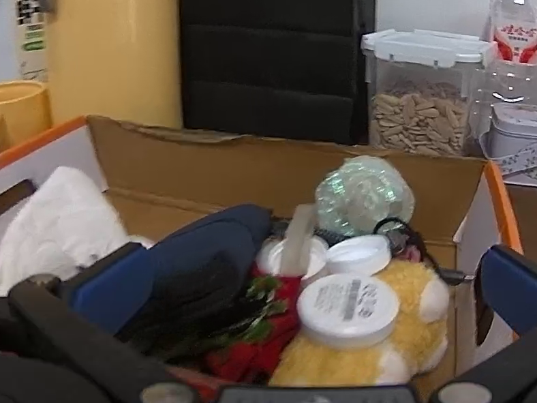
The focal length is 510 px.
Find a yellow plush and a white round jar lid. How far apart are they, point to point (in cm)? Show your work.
Yellow plush: pixel (413, 348), depth ≈ 19.4 cm
White round jar lid: pixel (345, 311), depth ≈ 18.9 cm
Difference across the image ≈ 3.5 cm
Depth difference = 19.4 - 18.9 = 0.5 cm
Total distance = √(difference across the image² + depth difference²) = √(3.5² + 0.5²) = 3.5 cm
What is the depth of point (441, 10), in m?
0.570
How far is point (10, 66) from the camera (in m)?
0.782
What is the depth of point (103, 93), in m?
0.433
